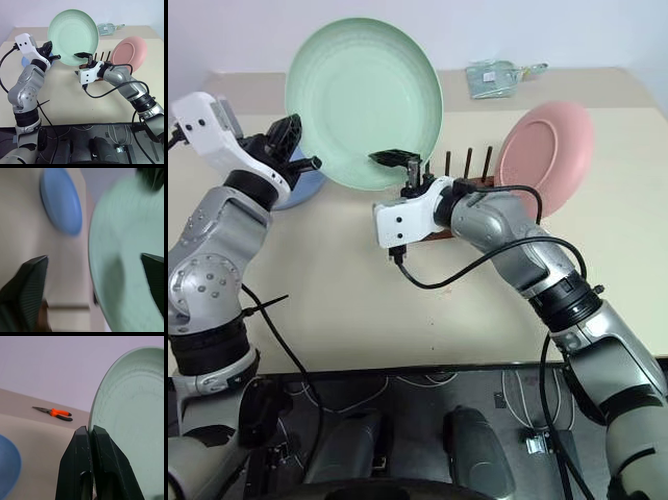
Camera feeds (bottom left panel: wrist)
the surface at <130, 386> camera range (m) ... 0.143
sensor-to-surface at <143, 397> distance (m) ... 0.152
the surface at <104, 398> camera distance (m) ... 0.123
the surface at <110, 441> distance from viewpoint (m) ... 0.075
the surface at <144, 440> range from camera (m) ... 0.142
the surface at <85, 448> depth from viewpoint (m) ... 0.069
camera-to-surface at <148, 444> distance (m) ... 0.144
